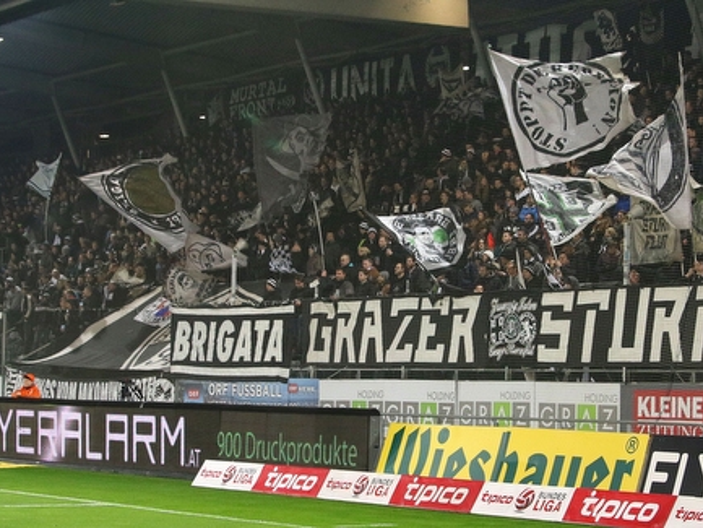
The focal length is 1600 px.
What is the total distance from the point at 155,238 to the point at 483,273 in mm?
8437

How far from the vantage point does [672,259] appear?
72.0 ft

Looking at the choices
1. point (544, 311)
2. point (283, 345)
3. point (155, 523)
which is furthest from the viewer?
point (283, 345)

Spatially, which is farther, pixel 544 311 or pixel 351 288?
pixel 351 288

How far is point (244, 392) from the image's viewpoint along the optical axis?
25.8 m

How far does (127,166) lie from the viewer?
1199 inches

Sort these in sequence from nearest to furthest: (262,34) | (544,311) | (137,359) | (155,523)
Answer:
(155,523)
(544,311)
(137,359)
(262,34)

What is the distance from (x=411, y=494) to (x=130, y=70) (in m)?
23.6

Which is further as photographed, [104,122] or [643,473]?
[104,122]

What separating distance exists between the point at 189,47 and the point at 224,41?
1135 millimetres

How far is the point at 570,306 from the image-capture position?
20.8 m

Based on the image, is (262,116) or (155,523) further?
(262,116)

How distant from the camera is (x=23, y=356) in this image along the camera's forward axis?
31605mm

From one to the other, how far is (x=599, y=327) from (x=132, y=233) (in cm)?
1925

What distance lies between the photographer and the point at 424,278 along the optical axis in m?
25.6

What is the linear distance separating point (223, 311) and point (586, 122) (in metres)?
8.30

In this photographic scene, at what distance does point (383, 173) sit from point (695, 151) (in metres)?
8.58

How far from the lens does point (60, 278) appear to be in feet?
122

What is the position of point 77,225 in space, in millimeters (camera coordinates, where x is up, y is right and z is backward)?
(974, -6848, -40203)

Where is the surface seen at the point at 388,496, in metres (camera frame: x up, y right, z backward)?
(-2.67, 0.43, -18.40)

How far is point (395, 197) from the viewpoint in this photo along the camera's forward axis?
30380 millimetres

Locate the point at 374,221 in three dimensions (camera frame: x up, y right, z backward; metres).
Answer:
(0.81, 0.44, -30.63)

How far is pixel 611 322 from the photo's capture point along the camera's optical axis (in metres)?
20.2
